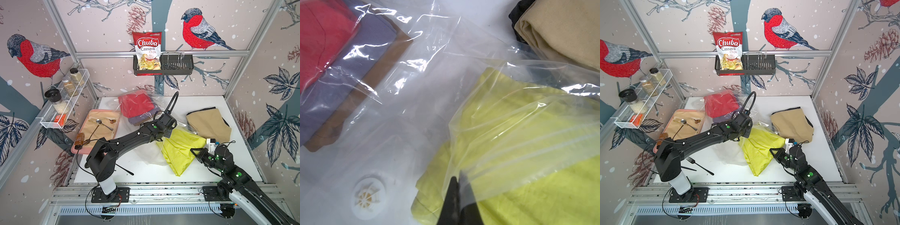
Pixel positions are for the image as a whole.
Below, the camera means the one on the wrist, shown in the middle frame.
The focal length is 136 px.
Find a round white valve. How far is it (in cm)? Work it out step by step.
Position in the image: (368, 195)
Opposite edges: (350, 201), (386, 194)
Apparent size = √((386 − 350)² + (201 − 194)²) = 37 px
Real size ≈ 5.7 cm
Distance = focal length × real size ÷ apparent size = 136 × 5.7 ÷ 37 = 21.0 cm
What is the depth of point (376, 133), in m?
0.239
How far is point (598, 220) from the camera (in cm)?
10.8
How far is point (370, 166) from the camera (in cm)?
22.7
